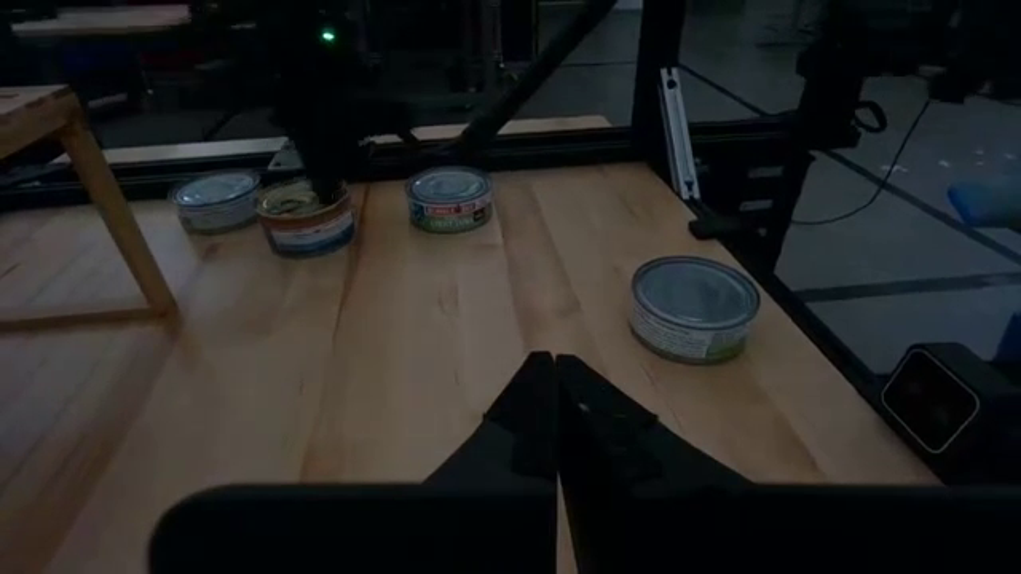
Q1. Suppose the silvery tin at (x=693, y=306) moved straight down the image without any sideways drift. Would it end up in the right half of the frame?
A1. yes

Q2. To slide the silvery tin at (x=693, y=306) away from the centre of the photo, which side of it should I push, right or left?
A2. left

